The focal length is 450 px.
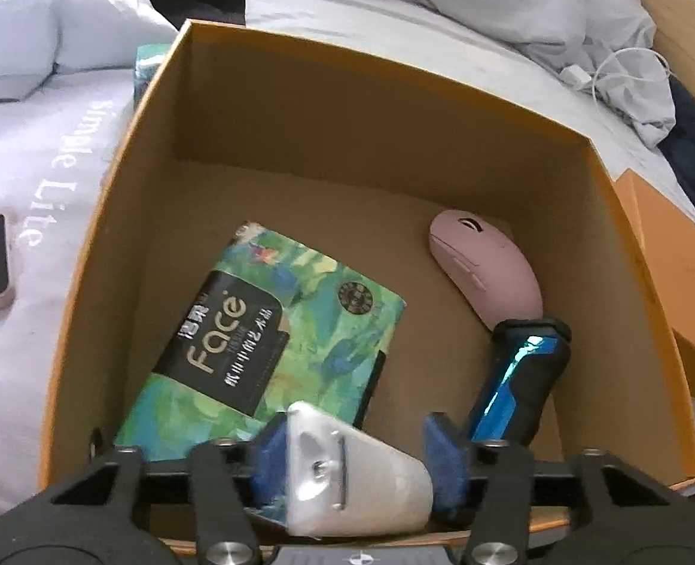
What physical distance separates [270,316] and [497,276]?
15.2cm

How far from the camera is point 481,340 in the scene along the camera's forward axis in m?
0.268

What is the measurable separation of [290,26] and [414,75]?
321mm

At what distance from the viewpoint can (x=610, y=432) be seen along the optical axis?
0.699ft

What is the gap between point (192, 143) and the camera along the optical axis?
0.835 feet

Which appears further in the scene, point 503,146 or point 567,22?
point 567,22

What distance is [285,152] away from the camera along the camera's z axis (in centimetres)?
27.0

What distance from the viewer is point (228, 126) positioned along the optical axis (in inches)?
9.76

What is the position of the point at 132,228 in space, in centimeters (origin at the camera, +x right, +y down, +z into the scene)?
(-9.1, -2.4, 17.4)

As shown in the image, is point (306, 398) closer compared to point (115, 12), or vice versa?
point (306, 398)

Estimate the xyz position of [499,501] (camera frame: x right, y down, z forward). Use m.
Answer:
(0.028, 0.040, 0.072)

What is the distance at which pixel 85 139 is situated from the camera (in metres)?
0.271

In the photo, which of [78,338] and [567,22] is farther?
[567,22]

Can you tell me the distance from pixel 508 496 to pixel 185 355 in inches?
5.09

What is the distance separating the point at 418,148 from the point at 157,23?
28.1 cm

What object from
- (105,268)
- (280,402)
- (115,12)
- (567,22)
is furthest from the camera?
(567,22)

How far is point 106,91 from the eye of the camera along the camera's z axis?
1.019 ft

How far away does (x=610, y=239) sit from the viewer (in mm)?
236

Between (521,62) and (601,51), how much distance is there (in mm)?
243

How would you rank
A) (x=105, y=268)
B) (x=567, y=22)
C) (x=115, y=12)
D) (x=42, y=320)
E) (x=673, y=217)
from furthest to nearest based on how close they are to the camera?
(x=567, y=22), (x=673, y=217), (x=115, y=12), (x=42, y=320), (x=105, y=268)

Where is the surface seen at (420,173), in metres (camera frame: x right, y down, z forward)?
(0.049, -0.073, 0.293)

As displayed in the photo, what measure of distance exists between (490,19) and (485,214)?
1.819 feet

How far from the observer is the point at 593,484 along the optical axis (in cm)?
7.3
